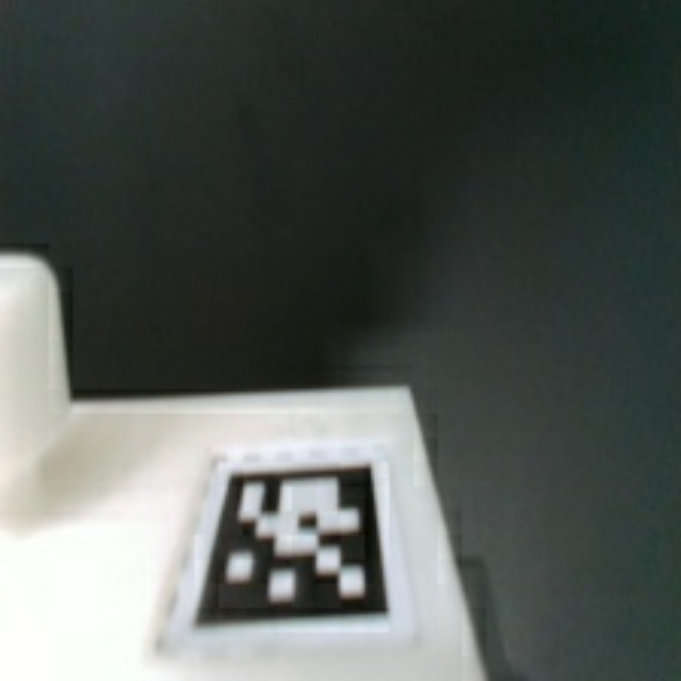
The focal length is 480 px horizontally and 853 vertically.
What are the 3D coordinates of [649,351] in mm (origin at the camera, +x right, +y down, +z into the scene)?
(72, 2, 114)

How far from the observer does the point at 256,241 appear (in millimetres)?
104

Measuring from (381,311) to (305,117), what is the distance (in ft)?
0.096

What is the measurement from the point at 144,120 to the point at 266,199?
26 millimetres

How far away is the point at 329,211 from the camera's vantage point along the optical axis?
104 mm

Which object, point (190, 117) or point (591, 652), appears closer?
point (190, 117)

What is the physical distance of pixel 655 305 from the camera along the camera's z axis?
11.2cm

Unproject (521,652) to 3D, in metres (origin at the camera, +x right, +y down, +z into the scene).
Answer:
(0.046, 0.047, 0.127)

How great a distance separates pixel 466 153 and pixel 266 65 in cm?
4.4

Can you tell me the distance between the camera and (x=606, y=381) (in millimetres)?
115

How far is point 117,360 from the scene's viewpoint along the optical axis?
0.107 metres

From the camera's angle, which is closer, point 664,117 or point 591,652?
point 664,117

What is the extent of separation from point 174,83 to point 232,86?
0.012m

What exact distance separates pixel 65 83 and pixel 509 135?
0.092 m

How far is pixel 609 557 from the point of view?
124 mm

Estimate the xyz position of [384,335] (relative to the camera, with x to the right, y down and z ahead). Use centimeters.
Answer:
(0.9, 0.0, 10.9)

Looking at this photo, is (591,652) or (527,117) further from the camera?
(591,652)

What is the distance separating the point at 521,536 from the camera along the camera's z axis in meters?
0.121

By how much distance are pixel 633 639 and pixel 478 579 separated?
1.78 inches

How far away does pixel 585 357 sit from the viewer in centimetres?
11.4

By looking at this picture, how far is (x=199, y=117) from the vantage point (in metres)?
0.099
